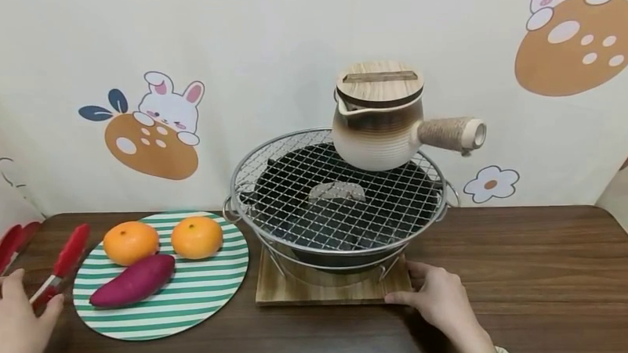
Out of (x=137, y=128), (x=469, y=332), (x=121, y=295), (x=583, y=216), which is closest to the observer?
(x=469, y=332)

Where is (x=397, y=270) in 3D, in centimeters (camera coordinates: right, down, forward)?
(12.0, 15.0, 50.6)

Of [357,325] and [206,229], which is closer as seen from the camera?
[357,325]

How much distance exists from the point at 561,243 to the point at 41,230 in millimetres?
871

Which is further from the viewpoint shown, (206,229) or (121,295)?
(206,229)

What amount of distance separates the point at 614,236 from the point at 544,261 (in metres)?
0.153

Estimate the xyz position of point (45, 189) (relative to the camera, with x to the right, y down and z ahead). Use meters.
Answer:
(-0.448, 0.025, 0.619)

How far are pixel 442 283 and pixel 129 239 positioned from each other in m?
0.437

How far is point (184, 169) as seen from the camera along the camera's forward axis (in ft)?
1.831

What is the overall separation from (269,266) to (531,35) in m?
0.468

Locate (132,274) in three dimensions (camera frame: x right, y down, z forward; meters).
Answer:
(-0.244, 0.147, 0.484)

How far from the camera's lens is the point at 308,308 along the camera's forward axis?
481 mm

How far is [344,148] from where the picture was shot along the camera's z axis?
1.490 ft

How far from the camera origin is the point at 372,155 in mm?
438

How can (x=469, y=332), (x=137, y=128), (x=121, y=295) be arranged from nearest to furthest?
(x=469, y=332) → (x=121, y=295) → (x=137, y=128)

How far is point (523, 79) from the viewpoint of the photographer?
48.2cm

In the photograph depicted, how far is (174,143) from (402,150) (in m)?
0.316

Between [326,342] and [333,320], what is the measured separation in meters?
0.033

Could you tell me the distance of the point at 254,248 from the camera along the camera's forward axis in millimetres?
566

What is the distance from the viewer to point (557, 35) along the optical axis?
446mm

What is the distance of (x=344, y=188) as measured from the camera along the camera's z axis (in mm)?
448

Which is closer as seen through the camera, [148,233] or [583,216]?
[148,233]

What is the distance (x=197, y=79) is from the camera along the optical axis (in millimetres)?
483
